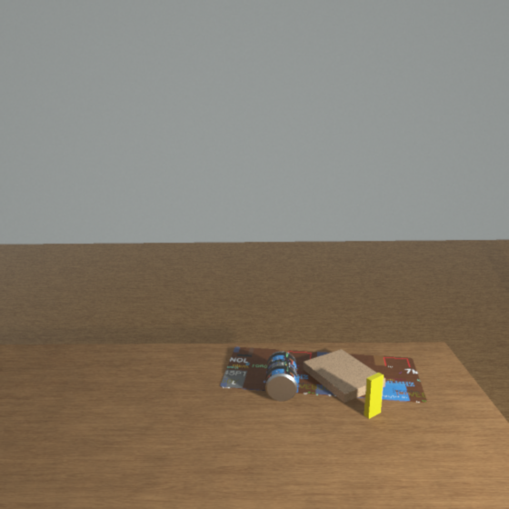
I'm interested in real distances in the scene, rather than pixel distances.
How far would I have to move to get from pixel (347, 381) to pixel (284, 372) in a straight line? 6.5 inches
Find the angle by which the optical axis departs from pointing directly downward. 72 degrees
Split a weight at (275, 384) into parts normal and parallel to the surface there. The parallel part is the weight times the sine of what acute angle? 90 degrees
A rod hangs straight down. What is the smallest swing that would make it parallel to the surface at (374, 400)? 0 degrees
